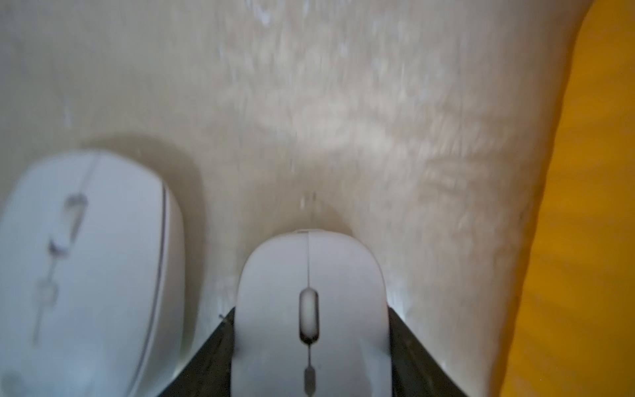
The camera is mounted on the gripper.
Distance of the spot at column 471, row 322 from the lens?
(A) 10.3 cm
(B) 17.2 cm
A
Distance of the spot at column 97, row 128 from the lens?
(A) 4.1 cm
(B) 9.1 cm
B
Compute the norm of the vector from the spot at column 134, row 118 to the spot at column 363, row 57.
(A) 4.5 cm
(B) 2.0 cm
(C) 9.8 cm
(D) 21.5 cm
C
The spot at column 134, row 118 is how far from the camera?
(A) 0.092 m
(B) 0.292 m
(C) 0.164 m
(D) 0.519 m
A
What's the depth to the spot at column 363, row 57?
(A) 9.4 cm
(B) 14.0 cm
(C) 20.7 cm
A
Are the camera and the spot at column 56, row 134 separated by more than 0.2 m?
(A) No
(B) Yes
A
